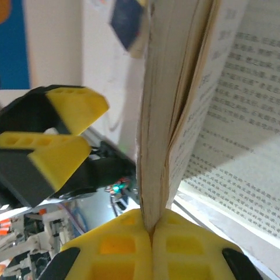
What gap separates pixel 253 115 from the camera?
217 mm

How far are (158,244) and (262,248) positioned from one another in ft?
0.791

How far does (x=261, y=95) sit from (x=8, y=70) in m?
0.615

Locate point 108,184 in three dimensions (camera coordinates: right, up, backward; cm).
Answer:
(-6.5, -9.2, -48.1)

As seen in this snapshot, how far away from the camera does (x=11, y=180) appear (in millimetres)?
162

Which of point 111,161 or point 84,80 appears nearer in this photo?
point 111,161

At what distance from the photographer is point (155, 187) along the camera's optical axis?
78 millimetres

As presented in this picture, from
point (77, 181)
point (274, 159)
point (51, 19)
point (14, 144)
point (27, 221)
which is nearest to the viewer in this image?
point (14, 144)

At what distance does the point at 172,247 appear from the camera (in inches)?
2.74

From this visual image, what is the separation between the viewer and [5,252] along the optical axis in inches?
44.85

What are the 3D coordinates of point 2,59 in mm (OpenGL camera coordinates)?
(-347, 204, -584)

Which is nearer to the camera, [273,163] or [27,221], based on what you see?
[273,163]

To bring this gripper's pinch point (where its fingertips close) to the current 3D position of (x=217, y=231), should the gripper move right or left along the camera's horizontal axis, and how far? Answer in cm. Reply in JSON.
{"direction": "right", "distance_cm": 9.9}

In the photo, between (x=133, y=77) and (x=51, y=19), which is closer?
(x=133, y=77)

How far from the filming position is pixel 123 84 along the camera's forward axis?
46.4 cm

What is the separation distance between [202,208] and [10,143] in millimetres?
254

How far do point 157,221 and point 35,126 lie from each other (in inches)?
7.94

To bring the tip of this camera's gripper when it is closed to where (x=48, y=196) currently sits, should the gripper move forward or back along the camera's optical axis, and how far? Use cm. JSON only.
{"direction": "forward", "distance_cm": 7.4}

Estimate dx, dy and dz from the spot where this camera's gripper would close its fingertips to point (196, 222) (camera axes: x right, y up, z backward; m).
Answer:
(0.079, -0.088, -0.241)

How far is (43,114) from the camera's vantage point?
24.8 cm

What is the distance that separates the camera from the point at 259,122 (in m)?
0.215

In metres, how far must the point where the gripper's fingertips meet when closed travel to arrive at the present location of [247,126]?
0.172

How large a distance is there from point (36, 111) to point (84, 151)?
10.6cm

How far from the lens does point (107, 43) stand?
499 mm

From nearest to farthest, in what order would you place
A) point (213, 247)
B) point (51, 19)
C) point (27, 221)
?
point (213, 247) → point (51, 19) → point (27, 221)

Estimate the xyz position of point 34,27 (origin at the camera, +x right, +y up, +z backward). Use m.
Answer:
(-0.273, 0.290, -0.595)

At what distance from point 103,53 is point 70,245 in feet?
1.687
